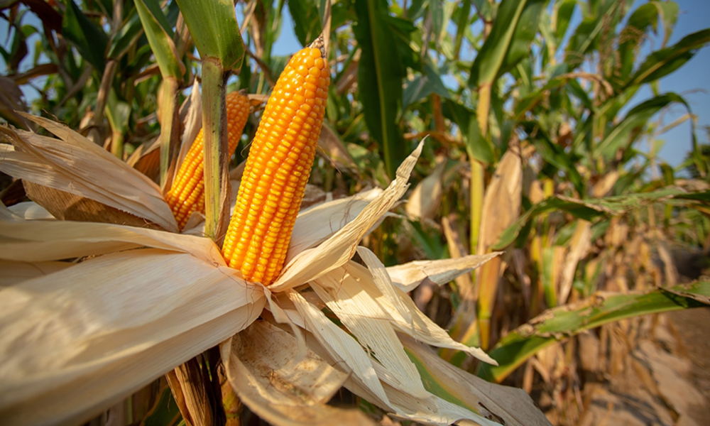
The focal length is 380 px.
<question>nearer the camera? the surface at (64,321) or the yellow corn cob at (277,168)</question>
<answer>the surface at (64,321)</answer>
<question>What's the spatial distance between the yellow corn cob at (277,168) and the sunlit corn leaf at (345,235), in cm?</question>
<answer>6.5 centimetres</answer>
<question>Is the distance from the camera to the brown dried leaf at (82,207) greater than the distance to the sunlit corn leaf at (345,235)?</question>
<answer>yes</answer>
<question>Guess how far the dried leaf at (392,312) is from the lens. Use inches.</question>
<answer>11.7 inches</answer>
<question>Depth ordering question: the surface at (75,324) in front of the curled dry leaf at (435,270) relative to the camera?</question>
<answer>yes</answer>
